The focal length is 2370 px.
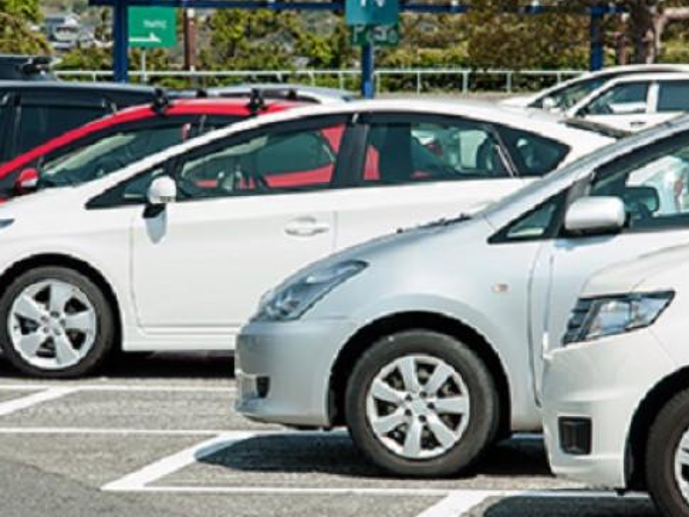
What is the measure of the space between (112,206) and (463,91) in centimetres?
4535

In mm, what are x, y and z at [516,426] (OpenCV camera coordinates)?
(730, 715, 10049)

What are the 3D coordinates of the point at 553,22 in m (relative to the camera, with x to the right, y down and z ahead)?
(4.25, -4.81, 48.18)

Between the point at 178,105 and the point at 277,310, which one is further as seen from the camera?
the point at 178,105

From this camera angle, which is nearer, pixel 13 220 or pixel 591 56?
pixel 13 220

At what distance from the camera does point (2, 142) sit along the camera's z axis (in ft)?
56.4

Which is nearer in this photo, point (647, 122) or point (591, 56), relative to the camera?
point (647, 122)

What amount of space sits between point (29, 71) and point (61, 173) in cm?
688

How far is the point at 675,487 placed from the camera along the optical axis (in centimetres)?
828

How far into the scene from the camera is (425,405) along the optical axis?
997 cm

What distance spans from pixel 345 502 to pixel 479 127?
3.70 metres

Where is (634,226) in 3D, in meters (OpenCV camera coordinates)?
(1.21, -0.13, 9.92)

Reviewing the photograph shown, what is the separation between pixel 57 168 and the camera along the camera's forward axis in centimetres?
1482

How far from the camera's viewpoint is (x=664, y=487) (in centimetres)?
831

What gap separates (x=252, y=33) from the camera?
76.7 m

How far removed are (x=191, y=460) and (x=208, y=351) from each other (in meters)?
3.72

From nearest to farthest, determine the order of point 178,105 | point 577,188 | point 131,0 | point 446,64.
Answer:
point 577,188 → point 178,105 → point 131,0 → point 446,64

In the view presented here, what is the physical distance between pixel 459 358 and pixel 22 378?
4416 mm

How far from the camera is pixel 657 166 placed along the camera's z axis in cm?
989

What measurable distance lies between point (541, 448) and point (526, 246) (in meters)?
1.46

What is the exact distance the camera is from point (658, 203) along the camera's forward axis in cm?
998

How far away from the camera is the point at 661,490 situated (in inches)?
327

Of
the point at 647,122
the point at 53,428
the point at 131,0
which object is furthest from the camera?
the point at 131,0
